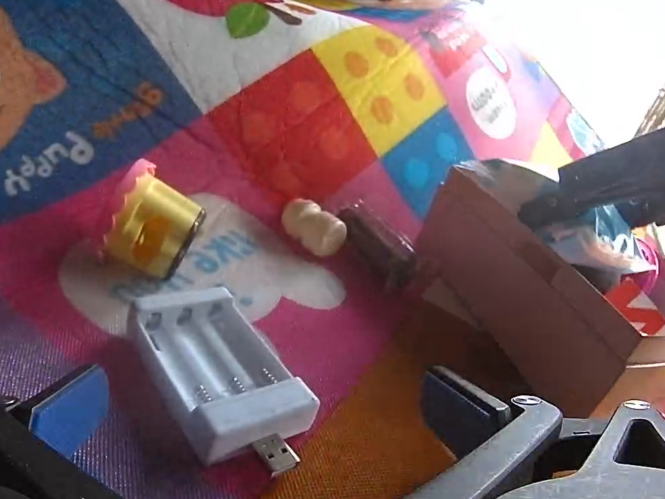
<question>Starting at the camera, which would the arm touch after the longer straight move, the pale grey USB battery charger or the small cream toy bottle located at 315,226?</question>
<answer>the small cream toy bottle</answer>
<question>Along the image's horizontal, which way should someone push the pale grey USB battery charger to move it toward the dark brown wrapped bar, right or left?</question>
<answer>right</answer>
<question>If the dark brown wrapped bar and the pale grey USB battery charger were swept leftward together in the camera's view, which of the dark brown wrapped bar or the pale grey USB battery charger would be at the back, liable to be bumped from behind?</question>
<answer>the dark brown wrapped bar</answer>
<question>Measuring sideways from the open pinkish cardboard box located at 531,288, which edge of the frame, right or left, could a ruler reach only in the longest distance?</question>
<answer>left</answer>
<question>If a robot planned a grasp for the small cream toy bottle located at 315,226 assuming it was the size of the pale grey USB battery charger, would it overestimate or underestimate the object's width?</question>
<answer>overestimate</answer>
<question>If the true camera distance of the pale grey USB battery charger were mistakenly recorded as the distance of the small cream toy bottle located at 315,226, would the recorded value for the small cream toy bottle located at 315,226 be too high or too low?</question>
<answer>too low</answer>
